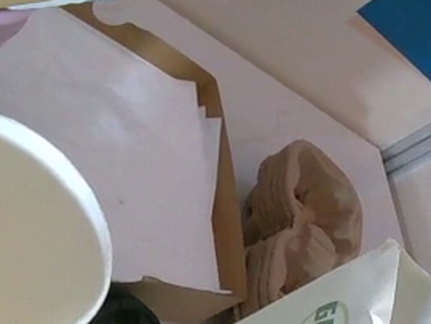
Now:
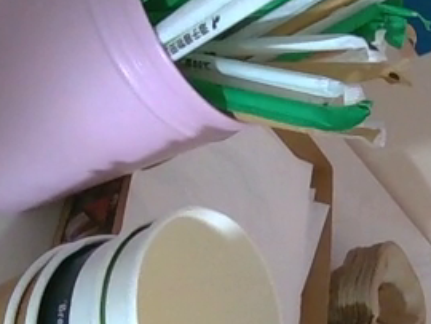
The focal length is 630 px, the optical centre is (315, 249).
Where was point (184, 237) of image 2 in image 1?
out of view
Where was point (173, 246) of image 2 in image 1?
out of view
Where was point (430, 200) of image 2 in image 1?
[355, 98]
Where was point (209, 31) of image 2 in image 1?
out of view
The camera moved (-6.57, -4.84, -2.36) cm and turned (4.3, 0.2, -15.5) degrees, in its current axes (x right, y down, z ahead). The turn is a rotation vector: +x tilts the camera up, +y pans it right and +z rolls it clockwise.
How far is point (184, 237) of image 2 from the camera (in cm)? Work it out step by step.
Match in image 1: out of view, so can't triangulate
Estimated depth ≈ 23.2 cm
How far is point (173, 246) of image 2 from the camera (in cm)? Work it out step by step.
Match in image 1: out of view, so can't triangulate
Estimated depth ≈ 22.4 cm
